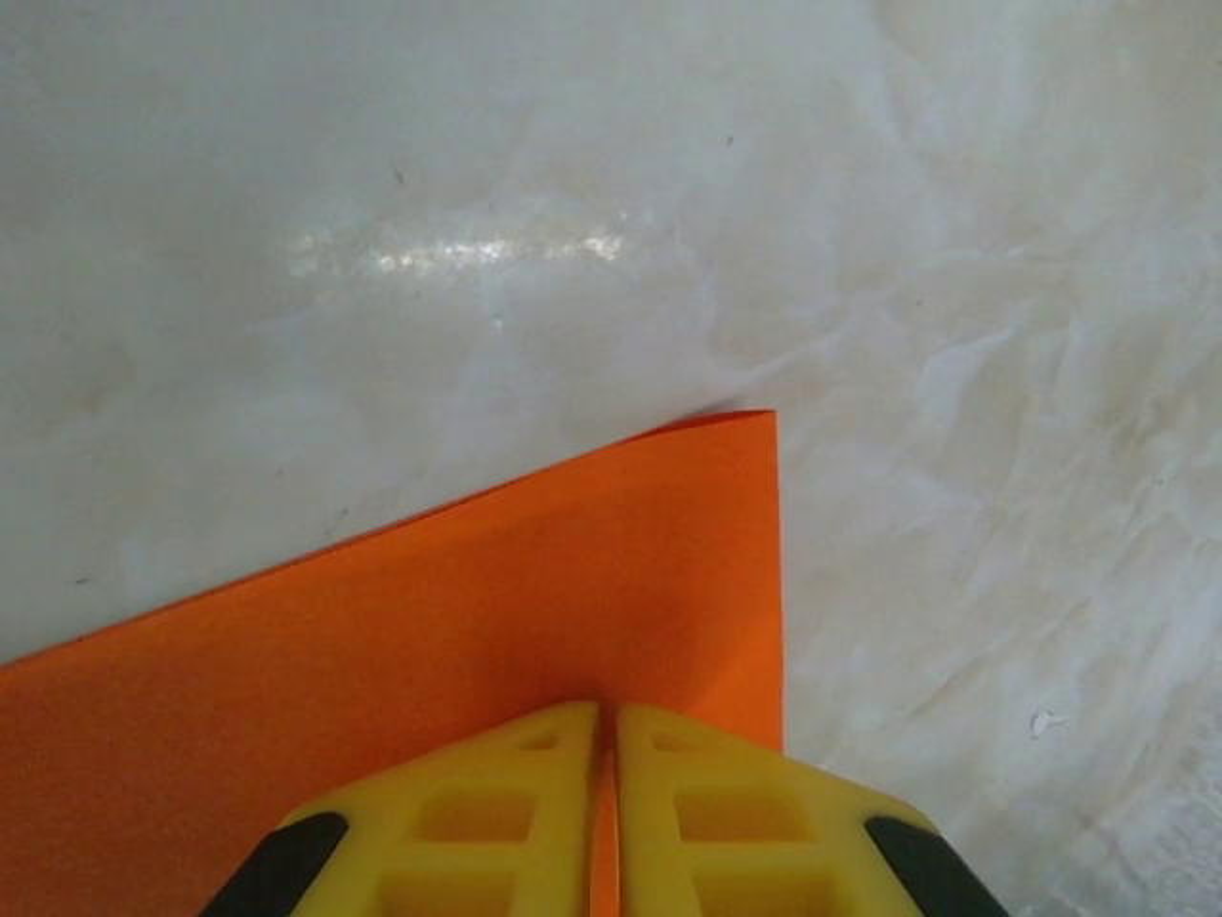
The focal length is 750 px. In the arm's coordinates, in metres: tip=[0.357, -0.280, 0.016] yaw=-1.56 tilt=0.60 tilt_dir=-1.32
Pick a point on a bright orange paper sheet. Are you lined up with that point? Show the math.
Bright orange paper sheet: pixel (613, 574)
Spot straight below the gripper: (601, 735)
Offset right in the picture ≈ 0.000 m
Offset up in the picture ≈ 0.023 m
Picture right, in the arm's axes = (cos(yaw), sin(yaw)) = (cos(-1.56), sin(-1.56)) = (0.011, -1.000)
Picture up, in the arm's axes = (-sin(yaw), cos(yaw)) = (1.000, 0.011)
Move = offset right · picture right + offset up · picture up = 0.000 · (0.011, -1.000) + 0.023 · (1.000, 0.011) = (0.023, 0.000) m
Target = tip + move = (0.357, -0.280) + (0.023, 0.000) = (0.380, -0.280) m
Length of the move = √(0.023² + 0.000²) = 0.023 m
Lined up (within 0.02 m)? 0.023 ≥ 0.02, so no
